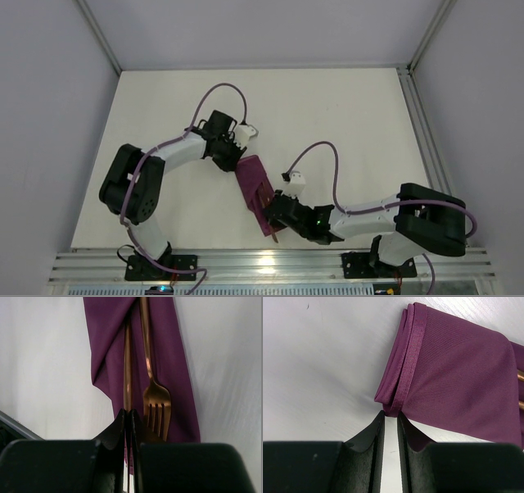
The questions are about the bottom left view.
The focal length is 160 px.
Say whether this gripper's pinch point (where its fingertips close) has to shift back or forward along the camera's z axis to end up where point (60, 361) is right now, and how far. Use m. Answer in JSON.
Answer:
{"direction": "forward", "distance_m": 0.072}

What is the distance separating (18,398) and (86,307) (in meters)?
0.231

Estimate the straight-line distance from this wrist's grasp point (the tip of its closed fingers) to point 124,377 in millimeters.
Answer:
35

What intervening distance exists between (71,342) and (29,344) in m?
0.105

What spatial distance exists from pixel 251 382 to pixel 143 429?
84 mm

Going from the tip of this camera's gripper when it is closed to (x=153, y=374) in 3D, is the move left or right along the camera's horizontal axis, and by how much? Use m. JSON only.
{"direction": "right", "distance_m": 0.022}

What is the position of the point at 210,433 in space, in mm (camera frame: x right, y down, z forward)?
(64, 31, 129)

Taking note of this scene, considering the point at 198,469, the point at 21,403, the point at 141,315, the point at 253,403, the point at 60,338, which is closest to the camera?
the point at 198,469

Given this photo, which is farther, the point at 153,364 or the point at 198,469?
the point at 153,364

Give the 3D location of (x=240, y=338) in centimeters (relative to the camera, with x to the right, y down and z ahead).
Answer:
(7.8, -4.0, 11.3)

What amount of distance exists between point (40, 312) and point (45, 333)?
3.3 centimetres

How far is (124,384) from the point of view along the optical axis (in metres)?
0.153

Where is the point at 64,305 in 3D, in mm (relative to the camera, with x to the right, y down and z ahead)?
(-87, -116, 206)

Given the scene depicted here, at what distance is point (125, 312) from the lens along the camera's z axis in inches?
5.50

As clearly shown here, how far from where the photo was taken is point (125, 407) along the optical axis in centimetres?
15.3

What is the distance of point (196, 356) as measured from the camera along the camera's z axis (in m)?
0.129

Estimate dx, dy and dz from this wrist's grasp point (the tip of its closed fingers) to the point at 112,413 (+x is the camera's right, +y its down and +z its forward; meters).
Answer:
(-0.018, 0.004, 0.031)

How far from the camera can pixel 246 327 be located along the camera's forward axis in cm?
11.0

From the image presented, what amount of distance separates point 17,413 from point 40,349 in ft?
0.490

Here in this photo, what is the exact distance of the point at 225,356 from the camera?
11.8 centimetres

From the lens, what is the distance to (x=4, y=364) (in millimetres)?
318

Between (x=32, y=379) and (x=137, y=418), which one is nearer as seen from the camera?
(x=137, y=418)

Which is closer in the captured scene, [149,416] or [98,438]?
[98,438]

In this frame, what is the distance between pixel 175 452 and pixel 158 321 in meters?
0.125

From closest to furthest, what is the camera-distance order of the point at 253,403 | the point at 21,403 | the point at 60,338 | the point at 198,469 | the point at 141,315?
the point at 198,469, the point at 253,403, the point at 141,315, the point at 60,338, the point at 21,403

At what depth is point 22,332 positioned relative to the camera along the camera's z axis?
26.9 cm

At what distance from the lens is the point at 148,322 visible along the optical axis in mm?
137
